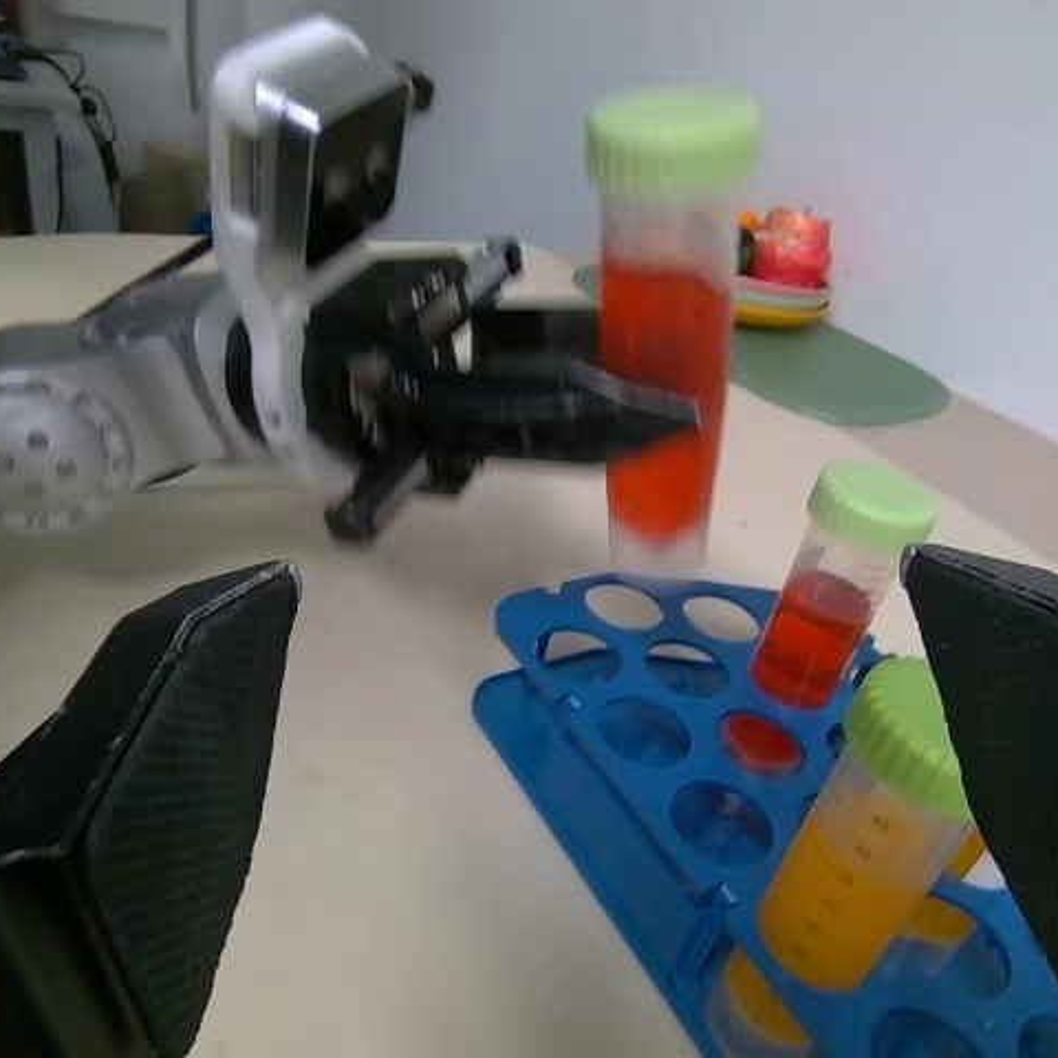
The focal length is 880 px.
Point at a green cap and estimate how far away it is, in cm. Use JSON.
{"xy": [895, 728], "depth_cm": 16.4}
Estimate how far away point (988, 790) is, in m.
0.08
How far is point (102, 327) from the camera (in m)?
0.27
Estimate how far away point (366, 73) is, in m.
0.21
